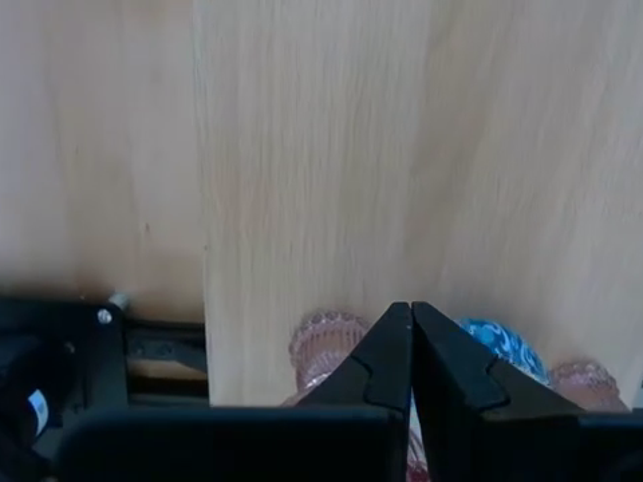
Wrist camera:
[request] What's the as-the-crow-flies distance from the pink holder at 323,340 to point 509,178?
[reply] 3.8 in.
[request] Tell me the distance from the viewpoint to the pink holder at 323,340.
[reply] 6.9 in.
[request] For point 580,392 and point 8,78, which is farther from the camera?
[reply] Point 8,78.
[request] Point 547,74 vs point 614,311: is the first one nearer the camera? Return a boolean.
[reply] True
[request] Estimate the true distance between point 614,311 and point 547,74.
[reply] 4.1 in.
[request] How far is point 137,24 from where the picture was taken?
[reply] 11.1 in.
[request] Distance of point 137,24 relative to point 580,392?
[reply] 12.5 in.
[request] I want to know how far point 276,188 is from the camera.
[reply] 6.4 in.
